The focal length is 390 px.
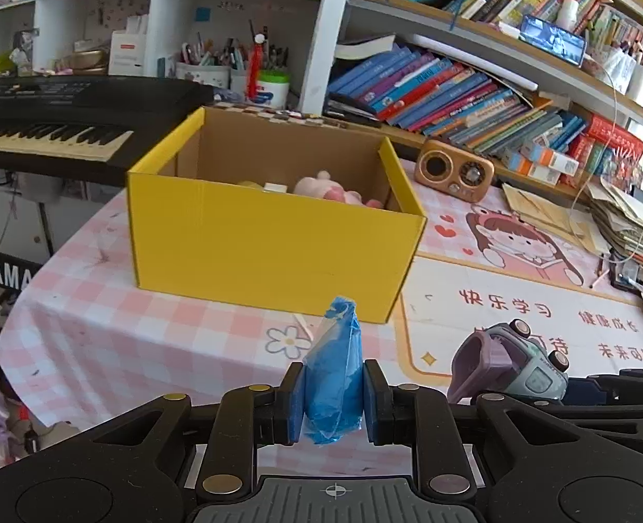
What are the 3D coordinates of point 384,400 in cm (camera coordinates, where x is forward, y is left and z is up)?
(10.0, -1.7, -3.8)

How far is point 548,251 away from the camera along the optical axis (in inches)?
23.36

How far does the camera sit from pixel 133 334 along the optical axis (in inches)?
11.77

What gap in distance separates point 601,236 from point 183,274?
0.839 meters

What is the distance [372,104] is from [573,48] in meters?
0.486

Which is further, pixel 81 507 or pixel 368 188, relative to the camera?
pixel 368 188

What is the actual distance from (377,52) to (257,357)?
67.9 cm

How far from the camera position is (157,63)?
0.816 metres

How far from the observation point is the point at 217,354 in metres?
0.301

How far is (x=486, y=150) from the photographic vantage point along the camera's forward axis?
33.44 inches

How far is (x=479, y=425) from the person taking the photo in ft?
0.280

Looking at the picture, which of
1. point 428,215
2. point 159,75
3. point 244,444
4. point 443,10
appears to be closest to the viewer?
point 244,444

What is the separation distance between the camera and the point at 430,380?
32.0 cm

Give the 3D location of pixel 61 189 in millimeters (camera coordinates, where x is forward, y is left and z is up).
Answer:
(971, 788, 225)

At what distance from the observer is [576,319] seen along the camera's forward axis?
443mm

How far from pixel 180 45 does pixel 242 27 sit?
0.571 ft

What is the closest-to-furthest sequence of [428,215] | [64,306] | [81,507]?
[81,507] → [64,306] → [428,215]

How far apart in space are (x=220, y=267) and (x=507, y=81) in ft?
2.588

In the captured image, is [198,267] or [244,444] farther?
[198,267]

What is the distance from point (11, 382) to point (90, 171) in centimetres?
34.7

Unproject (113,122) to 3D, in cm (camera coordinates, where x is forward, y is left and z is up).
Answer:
(62.5, 39.3, 26.4)

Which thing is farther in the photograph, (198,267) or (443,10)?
(443,10)

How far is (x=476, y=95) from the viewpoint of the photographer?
0.784m
